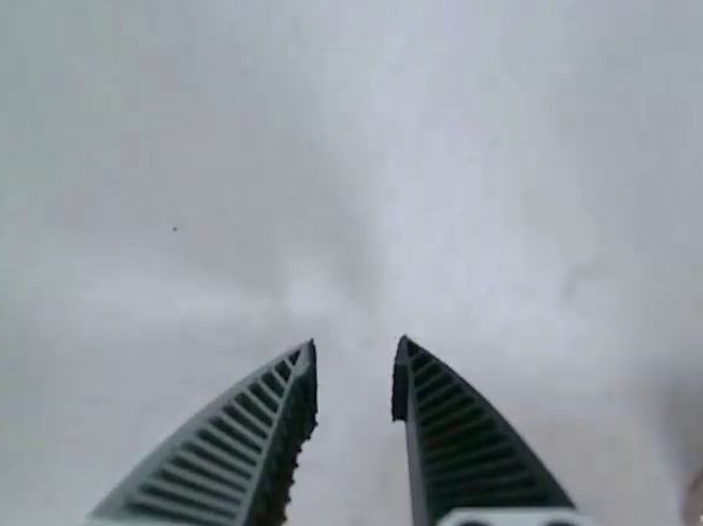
(1) Can you measure point <83, 429> to point <171, 179>?
(A) 73 mm (B) 106 mm
Solution: A
(2) Guess how far point <83, 429> is from the lens.
(A) 145 mm (B) 303 mm
Solution: A
(3) Which is further off, point <669, 438> or point <171, 179>?
(A) point <669, 438> (B) point <171, 179>
Solution: A
(4) depth of point <328, 243>
(A) 234 mm (B) 396 mm (C) 138 mm
Solution: C
(5) Distance from point <525, 141> to point <328, 243>?
(A) 107 mm (B) 56 mm (C) 204 mm
Solution: B
(6) I need to know if point <473, 384> is closer than 84 mm to the camera.
(A) No (B) Yes
Solution: A
(7) point <525, 141> or point <439, 383> nearer to camera
(A) point <439, 383> (B) point <525, 141>
Solution: A
